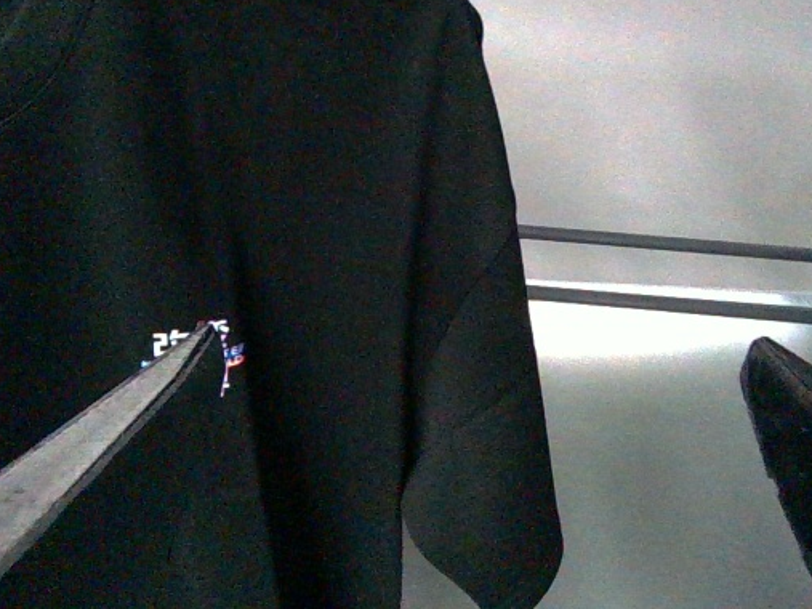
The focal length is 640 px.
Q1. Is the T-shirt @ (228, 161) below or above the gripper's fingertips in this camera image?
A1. above

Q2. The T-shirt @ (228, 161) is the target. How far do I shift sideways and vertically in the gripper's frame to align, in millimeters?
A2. left: 86 millimeters / down: 36 millimeters

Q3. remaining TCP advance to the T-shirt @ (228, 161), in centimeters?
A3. ~15.6 centimeters

